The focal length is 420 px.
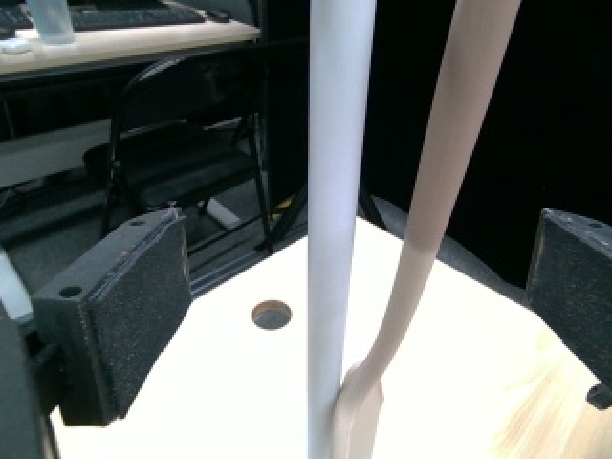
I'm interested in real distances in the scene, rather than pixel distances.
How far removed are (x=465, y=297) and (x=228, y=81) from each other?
85.4cm

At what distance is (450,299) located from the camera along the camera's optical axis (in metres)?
0.551

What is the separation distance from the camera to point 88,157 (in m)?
1.261

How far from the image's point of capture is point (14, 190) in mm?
1777

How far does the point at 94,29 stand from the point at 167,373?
1.130 metres

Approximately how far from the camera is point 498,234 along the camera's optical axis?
1.304 metres

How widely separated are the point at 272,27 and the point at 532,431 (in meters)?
1.211

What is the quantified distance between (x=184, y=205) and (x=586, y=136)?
1071 mm

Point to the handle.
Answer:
(458,144)

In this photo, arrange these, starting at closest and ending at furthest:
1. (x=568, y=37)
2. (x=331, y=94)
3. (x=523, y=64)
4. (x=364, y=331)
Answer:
(x=331, y=94), (x=364, y=331), (x=568, y=37), (x=523, y=64)

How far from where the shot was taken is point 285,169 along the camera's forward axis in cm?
154.6

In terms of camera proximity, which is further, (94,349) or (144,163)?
(144,163)

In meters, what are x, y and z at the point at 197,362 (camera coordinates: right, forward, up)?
(-0.117, 0.461, -0.145)

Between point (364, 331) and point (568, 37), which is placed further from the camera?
point (568, 37)

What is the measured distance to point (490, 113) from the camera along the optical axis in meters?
1.168

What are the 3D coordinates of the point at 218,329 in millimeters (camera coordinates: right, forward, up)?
(-102, 499, -119)

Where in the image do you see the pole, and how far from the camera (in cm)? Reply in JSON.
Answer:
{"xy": [339, 192], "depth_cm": 15.0}

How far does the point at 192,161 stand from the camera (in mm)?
1250

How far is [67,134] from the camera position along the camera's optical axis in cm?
147.9
